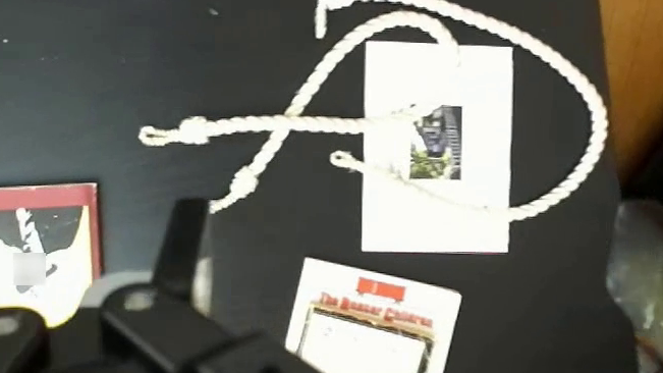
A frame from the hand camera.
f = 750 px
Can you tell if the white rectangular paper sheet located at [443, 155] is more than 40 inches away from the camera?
Nope
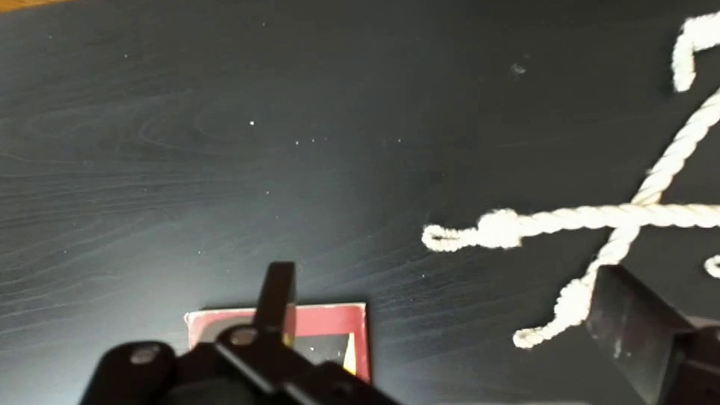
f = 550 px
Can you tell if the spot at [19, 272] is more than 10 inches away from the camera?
Yep
